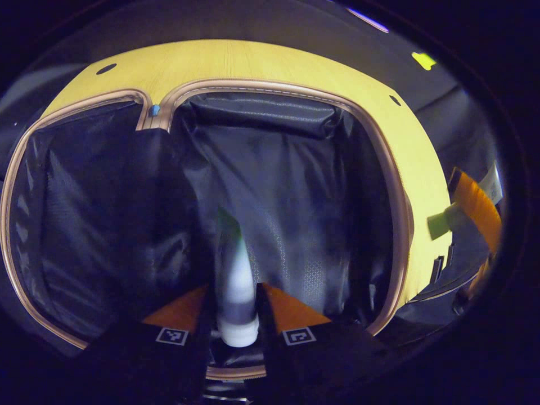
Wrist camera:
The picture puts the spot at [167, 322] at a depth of 61 millimeters.
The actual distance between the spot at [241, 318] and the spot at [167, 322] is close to 41 millimeters.
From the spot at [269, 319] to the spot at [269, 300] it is 23 millimeters.
